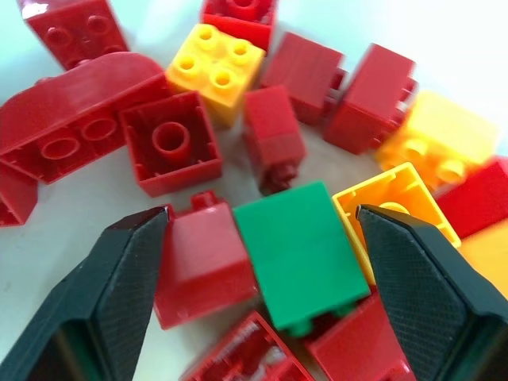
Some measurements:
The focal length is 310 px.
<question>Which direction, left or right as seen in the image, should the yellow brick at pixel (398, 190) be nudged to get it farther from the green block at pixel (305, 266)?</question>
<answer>right</answer>
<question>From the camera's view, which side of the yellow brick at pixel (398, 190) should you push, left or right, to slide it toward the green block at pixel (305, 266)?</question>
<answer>right</answer>
